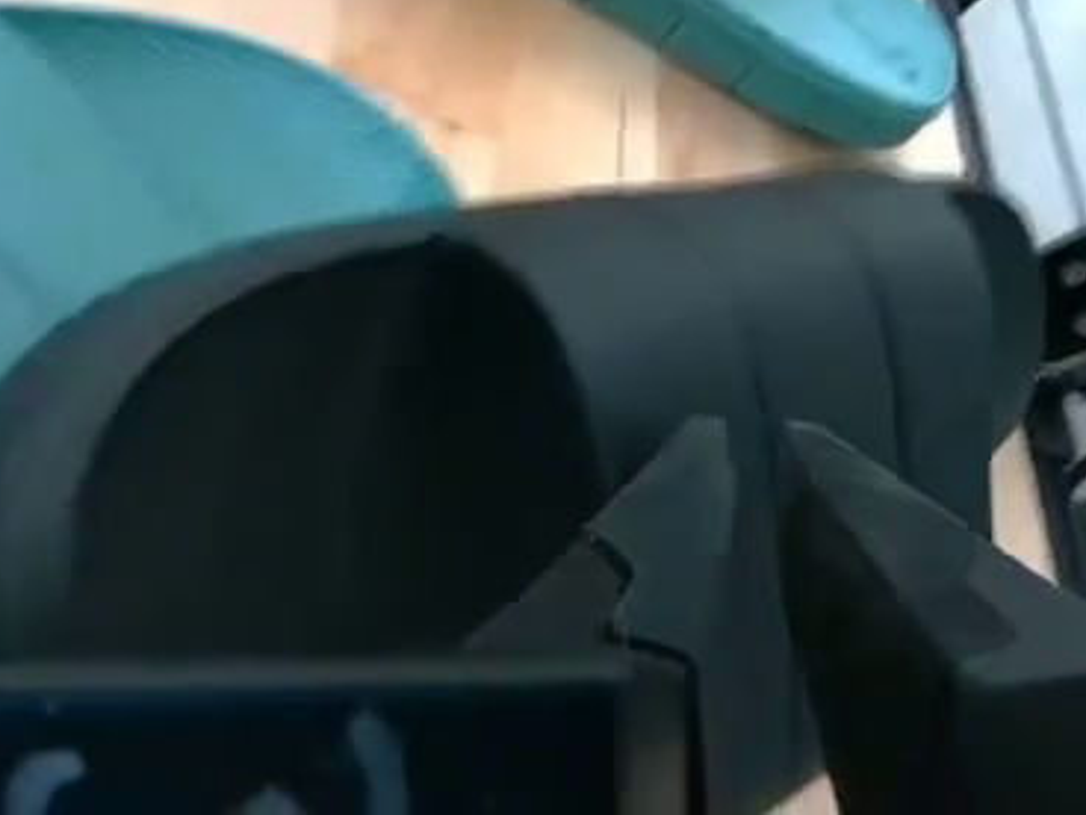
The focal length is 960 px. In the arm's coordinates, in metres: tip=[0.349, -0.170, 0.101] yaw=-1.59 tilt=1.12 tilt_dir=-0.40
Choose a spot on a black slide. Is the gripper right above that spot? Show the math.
Black slide: pixel (302, 447)
Going straight down, the gripper lands at: (420, 648)
Offset right in the picture ≈ -0.042 m
Offset up in the picture ≈ 0.002 m
Picture right, in the arm's axes = (cos(yaw), sin(yaw)) = (cos(-1.59), sin(-1.59)) = (-0.019, -1.000)
Picture up, in the arm's axes = (-sin(yaw), cos(yaw)) = (1.000, -0.019)
Move = offset right * picture right + offset up * picture up = -0.042 * (-0.019, -1.000) + 0.002 * (1.000, -0.019) = (0.003, 0.042) m
Goal = tip + move = (0.349, -0.170) + (0.003, 0.042) = (0.352, -0.128) m
Length of the move = sqrt(0.003^2 + 0.042^2) = 0.042 m
Lined up (within 0.02 m)? 0.042 >= 0.02, so no
